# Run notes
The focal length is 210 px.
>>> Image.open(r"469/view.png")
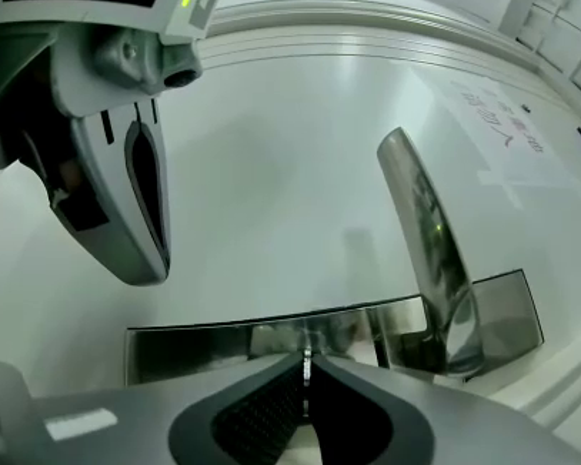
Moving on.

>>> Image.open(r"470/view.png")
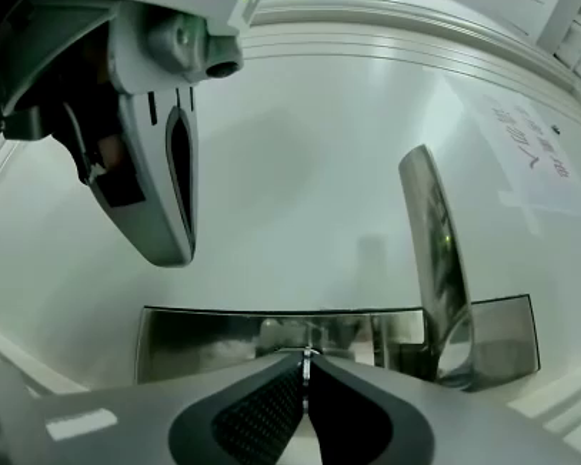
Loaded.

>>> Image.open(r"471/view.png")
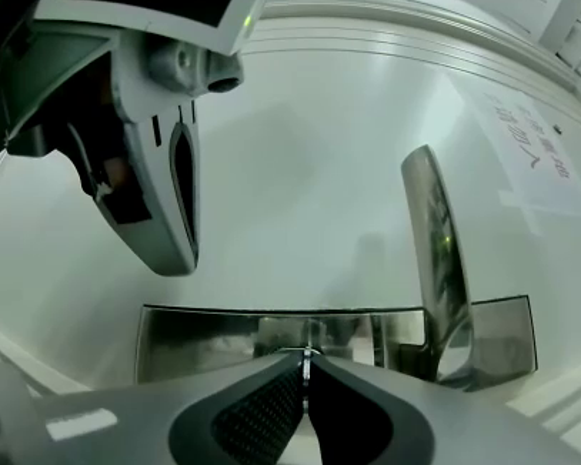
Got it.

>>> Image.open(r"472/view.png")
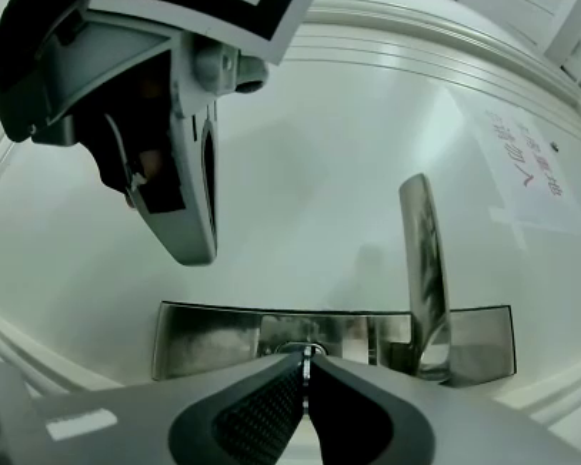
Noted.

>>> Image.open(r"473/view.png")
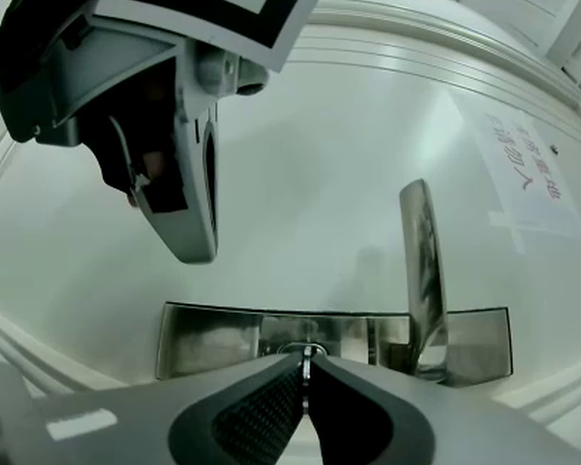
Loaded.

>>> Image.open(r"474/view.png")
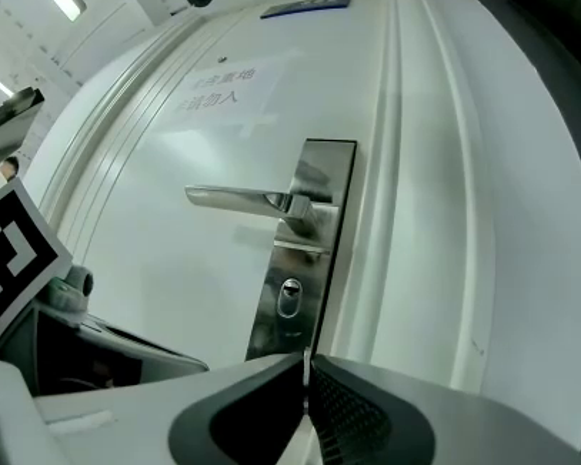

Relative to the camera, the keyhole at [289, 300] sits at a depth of 206 mm.
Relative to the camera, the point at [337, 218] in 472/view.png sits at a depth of 203 mm.
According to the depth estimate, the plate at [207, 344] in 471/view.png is 141 mm from the camera.
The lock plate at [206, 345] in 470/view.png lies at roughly 141 mm from the camera.
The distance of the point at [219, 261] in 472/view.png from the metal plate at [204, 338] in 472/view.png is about 68 mm.
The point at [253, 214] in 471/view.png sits 187 mm from the camera.
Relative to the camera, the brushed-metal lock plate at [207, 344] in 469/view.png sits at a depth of 132 mm.
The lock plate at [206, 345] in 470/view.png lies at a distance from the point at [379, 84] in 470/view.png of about 388 mm.
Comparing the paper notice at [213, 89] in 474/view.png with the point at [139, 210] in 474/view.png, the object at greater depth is the paper notice at [213, 89] in 474/view.png.
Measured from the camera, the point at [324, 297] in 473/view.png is 176 mm away.
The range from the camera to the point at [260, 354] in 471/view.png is 135 mm.
